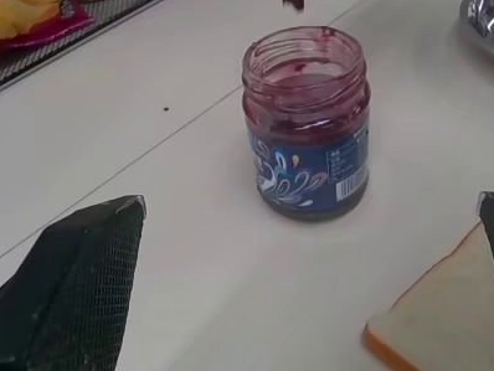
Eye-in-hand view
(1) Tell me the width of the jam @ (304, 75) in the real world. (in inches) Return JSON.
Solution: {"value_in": 2.2}
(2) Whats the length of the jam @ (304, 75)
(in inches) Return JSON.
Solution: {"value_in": 3.6}
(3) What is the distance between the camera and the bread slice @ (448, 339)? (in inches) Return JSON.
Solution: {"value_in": 7.6}
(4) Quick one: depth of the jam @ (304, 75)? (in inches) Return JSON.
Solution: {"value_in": 8.7}
